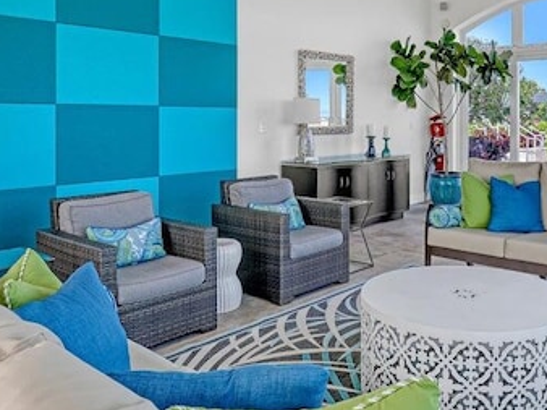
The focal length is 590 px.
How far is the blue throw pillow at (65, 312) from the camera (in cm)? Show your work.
Edges: (69, 276), (130, 370)
Real size ≈ 29.9 cm
Size in the image = √((130 - 69)² + (370 - 276)²) = 112 px
Depth = focal length · real size / size in the image = 590 · 29.9 / 112 = 157.5 cm
